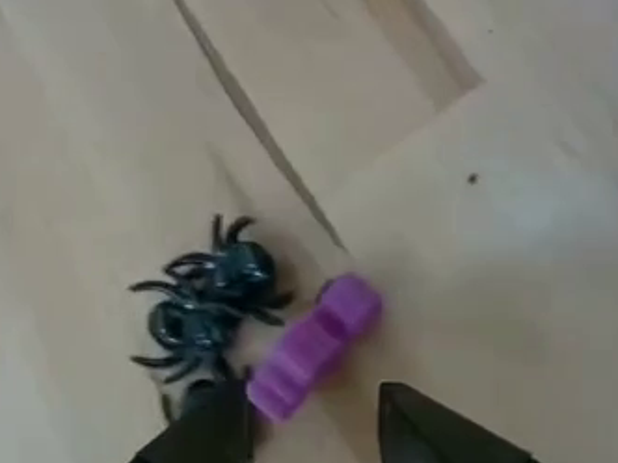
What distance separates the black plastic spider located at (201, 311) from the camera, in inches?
5.5 in
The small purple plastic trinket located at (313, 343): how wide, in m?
0.013 m
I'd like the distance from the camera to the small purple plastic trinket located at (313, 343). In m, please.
0.125 m
